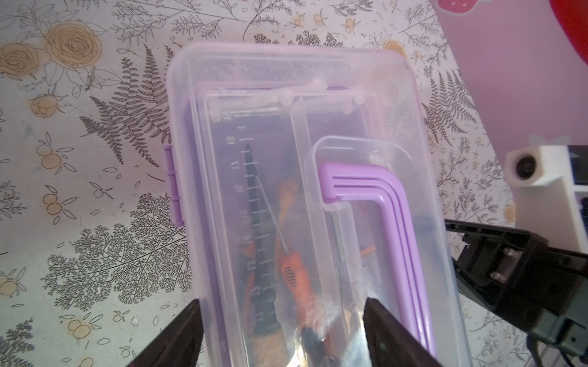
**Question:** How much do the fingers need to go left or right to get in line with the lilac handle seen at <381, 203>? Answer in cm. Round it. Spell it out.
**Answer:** Right five centimetres

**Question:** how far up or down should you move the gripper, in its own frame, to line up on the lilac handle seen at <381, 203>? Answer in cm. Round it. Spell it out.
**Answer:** Up four centimetres

